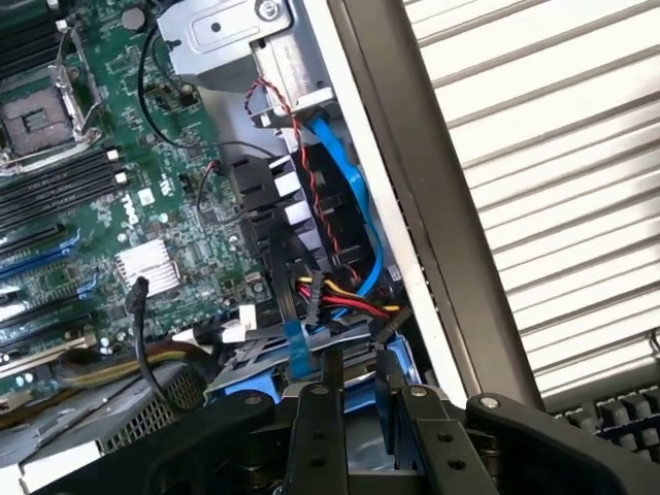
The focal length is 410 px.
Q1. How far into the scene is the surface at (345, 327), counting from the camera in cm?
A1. Around 24.8 cm

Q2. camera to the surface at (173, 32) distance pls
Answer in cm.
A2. Around 26.8 cm

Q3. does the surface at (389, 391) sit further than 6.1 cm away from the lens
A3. Yes

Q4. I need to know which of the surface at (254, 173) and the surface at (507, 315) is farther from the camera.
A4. The surface at (254, 173)

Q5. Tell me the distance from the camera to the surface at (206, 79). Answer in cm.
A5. Around 28.1 cm

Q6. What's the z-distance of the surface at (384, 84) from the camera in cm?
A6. Around 19.8 cm

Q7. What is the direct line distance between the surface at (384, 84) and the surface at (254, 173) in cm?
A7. Around 11.7 cm

